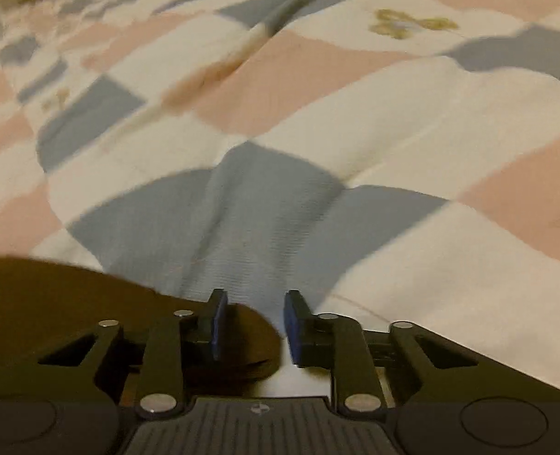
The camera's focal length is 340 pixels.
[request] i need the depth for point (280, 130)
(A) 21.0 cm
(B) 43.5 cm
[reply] A
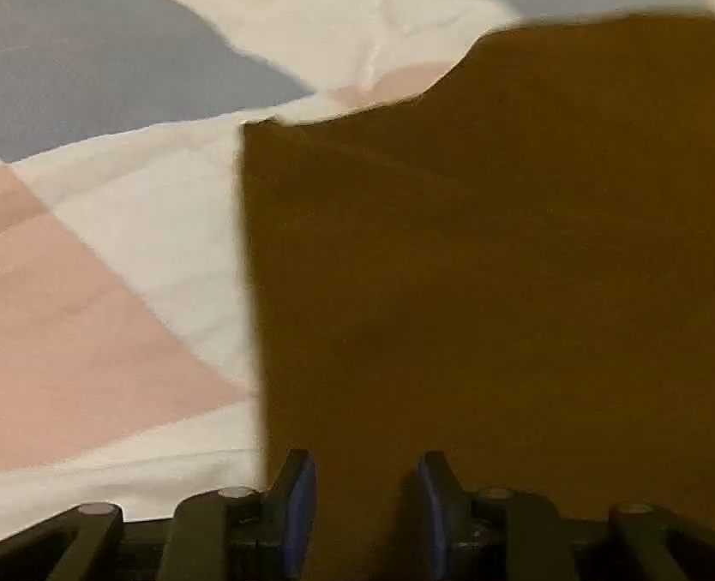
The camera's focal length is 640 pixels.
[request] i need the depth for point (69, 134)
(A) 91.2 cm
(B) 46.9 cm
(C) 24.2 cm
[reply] C
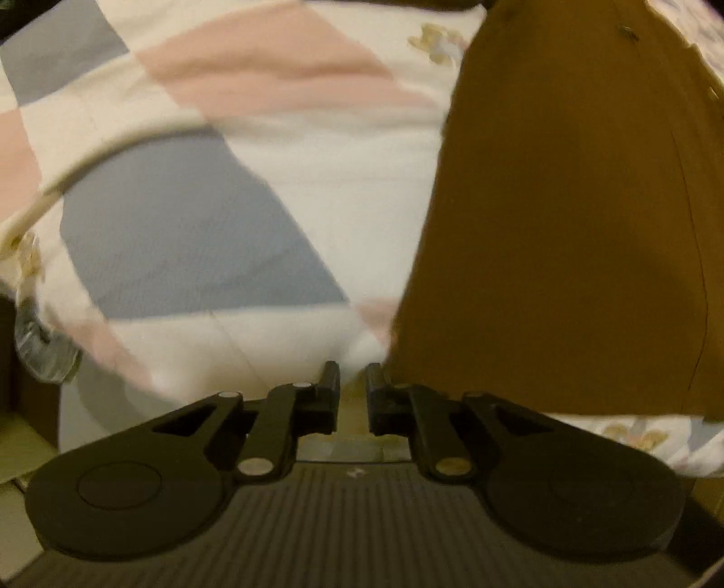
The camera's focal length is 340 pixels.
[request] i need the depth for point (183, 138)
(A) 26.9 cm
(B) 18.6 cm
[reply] B
